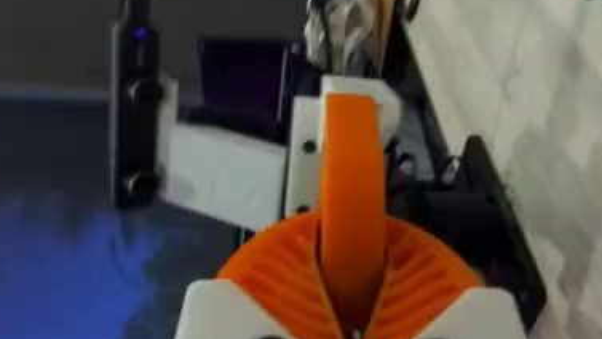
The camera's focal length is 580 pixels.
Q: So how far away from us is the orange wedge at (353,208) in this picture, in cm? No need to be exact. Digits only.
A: 15
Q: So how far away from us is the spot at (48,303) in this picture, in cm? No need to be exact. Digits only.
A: 272
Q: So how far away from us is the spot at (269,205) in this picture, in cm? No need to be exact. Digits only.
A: 37
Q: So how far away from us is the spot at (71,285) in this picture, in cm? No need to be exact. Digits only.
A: 280
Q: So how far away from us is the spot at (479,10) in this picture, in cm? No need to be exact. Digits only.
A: 58
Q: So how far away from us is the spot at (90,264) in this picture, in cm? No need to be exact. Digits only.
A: 288
